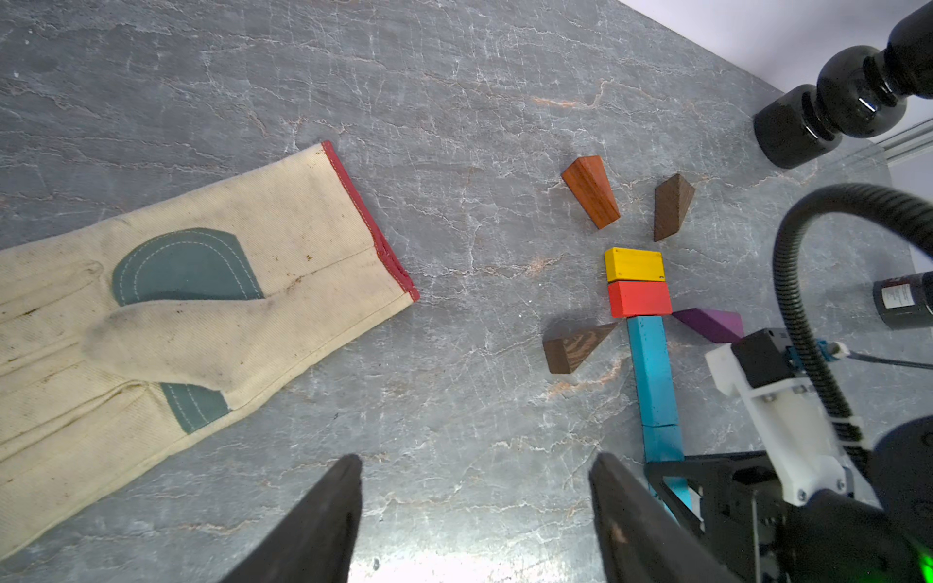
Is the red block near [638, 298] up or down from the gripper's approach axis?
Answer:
down
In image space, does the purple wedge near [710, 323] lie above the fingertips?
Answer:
yep
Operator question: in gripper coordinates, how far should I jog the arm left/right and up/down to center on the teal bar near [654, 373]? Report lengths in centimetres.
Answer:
16.4 right, then 10.8 down
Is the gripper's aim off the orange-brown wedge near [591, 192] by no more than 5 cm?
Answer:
nope
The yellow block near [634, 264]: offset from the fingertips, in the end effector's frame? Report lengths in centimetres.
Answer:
15.7 right, then 3.5 down, then 22.7 forward
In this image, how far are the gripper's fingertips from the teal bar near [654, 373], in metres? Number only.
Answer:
0.258
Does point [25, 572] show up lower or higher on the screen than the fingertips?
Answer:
lower
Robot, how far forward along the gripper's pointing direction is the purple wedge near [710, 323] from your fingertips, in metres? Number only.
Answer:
0.209
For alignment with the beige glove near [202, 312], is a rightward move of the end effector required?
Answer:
nope
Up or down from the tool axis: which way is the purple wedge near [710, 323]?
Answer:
down
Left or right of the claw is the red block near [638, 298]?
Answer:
right
